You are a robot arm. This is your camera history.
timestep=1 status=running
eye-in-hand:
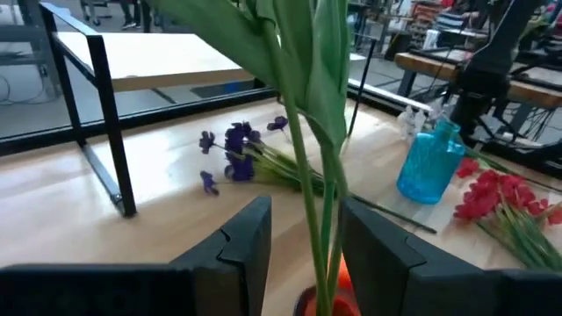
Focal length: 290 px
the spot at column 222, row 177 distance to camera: 383 millimeters
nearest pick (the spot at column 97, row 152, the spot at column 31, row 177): The spot at column 31, row 177
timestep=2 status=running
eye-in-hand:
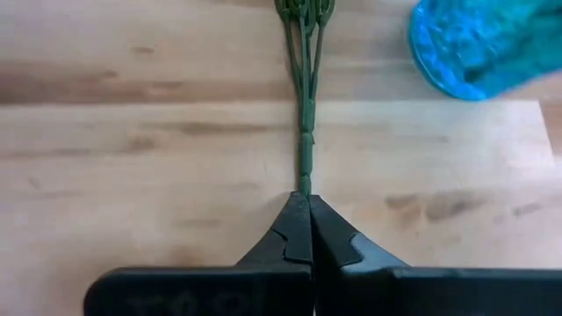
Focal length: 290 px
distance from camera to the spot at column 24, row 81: 85 millimeters
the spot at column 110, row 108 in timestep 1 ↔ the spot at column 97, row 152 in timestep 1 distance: 199 millimeters
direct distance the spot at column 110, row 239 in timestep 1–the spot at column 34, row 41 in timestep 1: 2826 millimeters
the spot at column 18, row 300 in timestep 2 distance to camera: 78 millimeters
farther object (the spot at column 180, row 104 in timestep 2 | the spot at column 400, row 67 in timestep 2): The spot at column 400, row 67 in timestep 2
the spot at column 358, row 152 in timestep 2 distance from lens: 106 millimeters
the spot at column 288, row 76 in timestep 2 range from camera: 104 millimeters
